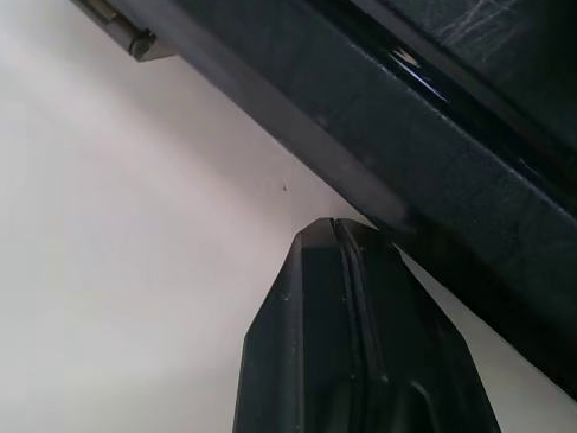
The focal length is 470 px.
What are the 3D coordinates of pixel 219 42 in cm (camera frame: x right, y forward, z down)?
(-1.1, 7.1, -2.7)

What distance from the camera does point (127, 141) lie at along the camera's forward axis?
0.105 metres

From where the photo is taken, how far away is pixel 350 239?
3.12 inches

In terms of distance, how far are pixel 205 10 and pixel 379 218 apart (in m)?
0.042

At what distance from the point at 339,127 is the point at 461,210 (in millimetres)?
20

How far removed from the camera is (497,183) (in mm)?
61

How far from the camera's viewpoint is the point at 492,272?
0.214ft

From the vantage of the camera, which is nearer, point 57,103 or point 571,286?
point 571,286

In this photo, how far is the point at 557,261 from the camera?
61 mm

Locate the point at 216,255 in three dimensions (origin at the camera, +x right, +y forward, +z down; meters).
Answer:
(-0.016, 0.102, 0.008)

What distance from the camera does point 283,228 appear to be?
9.7 cm

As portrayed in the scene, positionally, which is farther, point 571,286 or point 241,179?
point 241,179

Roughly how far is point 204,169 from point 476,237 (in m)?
0.060

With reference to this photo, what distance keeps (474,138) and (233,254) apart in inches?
2.26

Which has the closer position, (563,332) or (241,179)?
(563,332)

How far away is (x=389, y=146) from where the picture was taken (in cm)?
6.4

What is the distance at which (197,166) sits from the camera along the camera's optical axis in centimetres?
10.2

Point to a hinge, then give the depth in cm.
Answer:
(108,16), 8.8 cm
